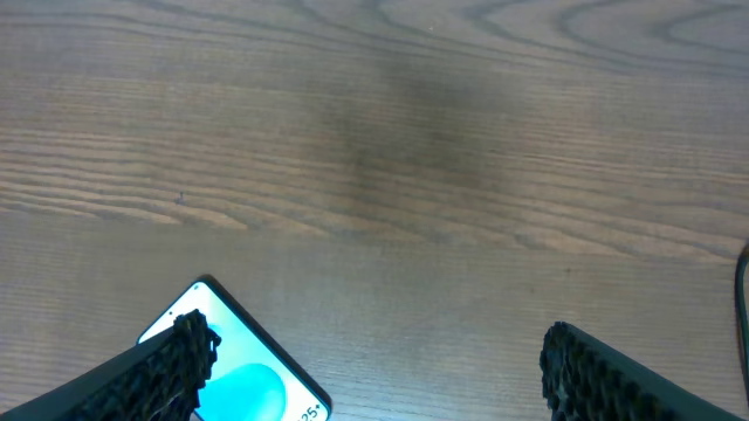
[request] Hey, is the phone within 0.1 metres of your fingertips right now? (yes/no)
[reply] No.
